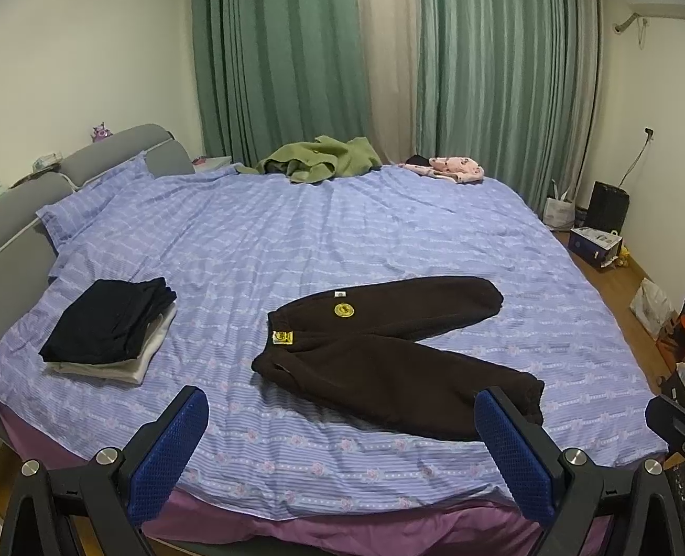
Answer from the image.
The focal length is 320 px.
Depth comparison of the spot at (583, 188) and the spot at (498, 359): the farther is the spot at (583, 188).
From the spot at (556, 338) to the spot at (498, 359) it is 8 inches.
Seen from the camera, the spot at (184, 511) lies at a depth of 16 inches.
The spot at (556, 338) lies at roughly 25 inches from the camera.
